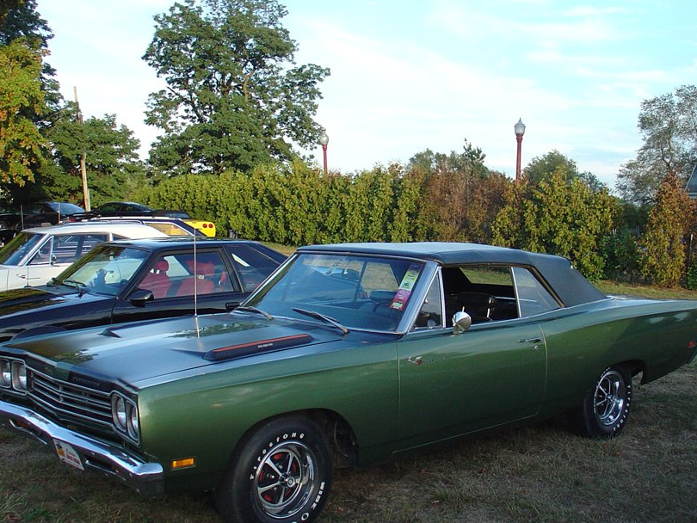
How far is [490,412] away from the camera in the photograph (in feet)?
15.0

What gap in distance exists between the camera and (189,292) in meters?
6.77

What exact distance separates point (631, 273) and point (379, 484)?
42.1ft

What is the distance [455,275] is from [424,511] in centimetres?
199

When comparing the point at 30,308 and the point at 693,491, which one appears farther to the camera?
the point at 30,308

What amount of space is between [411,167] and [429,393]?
57.2 ft

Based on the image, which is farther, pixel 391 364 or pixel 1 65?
pixel 1 65

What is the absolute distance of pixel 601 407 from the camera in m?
5.54

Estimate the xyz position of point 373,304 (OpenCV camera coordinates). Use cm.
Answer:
(16, 28, 454)

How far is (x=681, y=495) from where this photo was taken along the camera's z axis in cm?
434

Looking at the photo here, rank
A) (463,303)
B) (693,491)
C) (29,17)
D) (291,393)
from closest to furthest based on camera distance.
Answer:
(291,393) < (693,491) < (463,303) < (29,17)

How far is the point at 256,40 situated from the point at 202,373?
152ft

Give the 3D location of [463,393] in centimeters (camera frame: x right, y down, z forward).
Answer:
(71, 81, 437)

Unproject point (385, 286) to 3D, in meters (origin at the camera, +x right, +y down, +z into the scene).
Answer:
(0.24, 0.16, 4.61)

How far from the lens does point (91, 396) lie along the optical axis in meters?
3.61

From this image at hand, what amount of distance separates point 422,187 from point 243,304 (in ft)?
49.5

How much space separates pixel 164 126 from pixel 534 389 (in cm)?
4499

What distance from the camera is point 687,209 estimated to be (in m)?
14.6

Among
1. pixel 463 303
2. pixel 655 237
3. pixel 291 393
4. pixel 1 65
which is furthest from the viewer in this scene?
pixel 1 65

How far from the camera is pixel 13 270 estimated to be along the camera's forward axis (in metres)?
8.35

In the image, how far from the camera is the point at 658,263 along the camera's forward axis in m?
14.9

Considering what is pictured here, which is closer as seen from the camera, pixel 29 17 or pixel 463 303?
pixel 463 303

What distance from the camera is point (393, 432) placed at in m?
4.06
